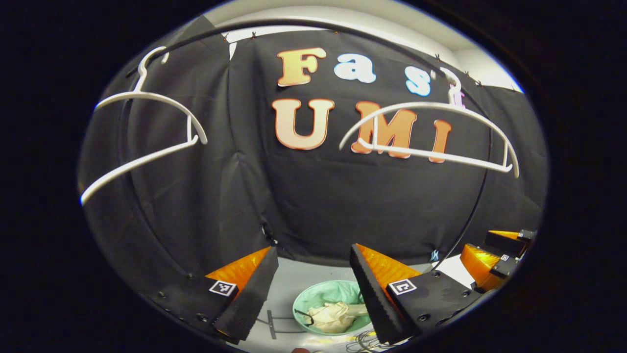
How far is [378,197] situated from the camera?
0.94m

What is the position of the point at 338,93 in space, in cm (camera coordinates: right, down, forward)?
(14.3, -53.9, 74.8)

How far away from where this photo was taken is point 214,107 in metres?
0.66

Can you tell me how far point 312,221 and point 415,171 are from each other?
0.80 metres

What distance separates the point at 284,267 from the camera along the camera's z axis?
1.17 metres

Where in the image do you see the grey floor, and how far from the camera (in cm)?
(289, 280), 104.2 cm

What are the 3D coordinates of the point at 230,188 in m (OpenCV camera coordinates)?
(-0.495, 0.069, 0.851)

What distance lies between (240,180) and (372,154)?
0.83 metres

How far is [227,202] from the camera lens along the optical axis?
81.4cm

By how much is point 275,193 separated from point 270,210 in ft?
0.58

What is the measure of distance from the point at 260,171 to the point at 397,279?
1060 millimetres

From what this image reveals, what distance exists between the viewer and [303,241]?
1178 millimetres

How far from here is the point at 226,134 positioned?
0.79 meters

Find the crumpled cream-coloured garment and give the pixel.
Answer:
(336, 315)

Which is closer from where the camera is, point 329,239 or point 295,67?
point 295,67

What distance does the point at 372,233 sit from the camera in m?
1.05

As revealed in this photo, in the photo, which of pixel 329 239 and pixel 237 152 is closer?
pixel 237 152

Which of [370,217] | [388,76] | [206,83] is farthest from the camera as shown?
[370,217]

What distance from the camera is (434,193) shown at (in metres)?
0.89
